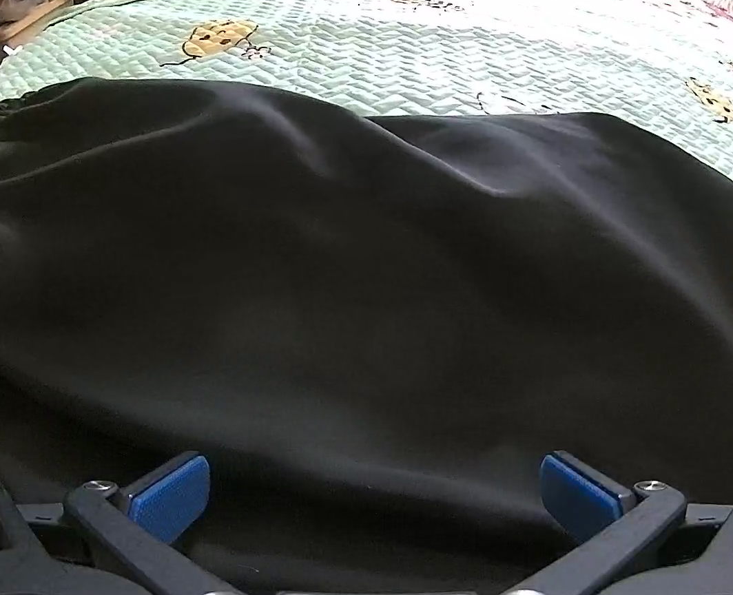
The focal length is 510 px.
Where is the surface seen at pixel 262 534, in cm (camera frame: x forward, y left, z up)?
(15.9, 3.6, -7.9)

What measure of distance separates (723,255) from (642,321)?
92 millimetres

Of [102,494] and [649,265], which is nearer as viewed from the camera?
[102,494]

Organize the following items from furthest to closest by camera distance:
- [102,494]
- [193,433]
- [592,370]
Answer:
[592,370]
[193,433]
[102,494]

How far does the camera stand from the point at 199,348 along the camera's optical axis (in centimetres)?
19.2

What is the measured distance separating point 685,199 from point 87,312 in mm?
320

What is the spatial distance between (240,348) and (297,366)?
0.023 m

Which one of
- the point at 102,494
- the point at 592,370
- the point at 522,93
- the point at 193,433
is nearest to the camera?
the point at 102,494

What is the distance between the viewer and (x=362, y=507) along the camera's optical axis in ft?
0.536

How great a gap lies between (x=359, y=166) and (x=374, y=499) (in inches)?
6.24

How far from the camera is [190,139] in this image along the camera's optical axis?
23.0 centimetres

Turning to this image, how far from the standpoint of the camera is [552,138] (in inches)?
11.61

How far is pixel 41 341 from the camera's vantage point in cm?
18.0

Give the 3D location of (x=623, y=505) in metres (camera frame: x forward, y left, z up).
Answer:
(0.097, -0.057, -0.045)

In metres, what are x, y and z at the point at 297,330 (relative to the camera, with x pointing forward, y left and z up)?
(0.203, 0.027, -0.013)

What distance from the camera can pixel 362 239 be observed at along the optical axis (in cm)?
22.9

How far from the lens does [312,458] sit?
0.168 metres

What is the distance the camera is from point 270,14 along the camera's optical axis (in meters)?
0.567

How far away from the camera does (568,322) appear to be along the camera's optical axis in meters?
0.214

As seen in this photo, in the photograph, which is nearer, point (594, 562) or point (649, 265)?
point (594, 562)

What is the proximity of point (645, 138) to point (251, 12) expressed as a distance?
51.1cm

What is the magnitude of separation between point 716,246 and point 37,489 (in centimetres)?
35.3

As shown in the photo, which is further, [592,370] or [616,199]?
[616,199]
